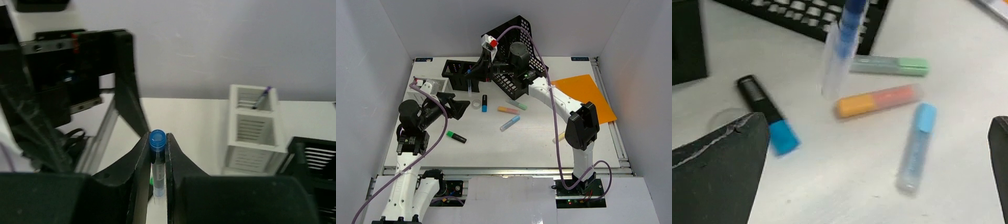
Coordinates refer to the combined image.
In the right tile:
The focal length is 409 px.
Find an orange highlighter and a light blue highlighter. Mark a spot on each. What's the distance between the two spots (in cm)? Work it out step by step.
Orange highlighter: at (875, 102), depth ≈ 49.8 cm
Light blue highlighter: at (916, 145), depth ≈ 48.2 cm
Offset in the image plane ≈ 7.0 cm
Depth offset = 49.8 − 48.2 = 1.6 cm
Straight-line distance = √(offset in the image plane² + depth offset²) = √(7.0² + 1.6²) = 7.2 cm
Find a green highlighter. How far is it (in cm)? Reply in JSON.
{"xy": [890, 65], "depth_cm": 54.1}
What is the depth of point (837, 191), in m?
0.436
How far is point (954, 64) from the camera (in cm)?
59.3
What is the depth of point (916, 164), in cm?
47.0
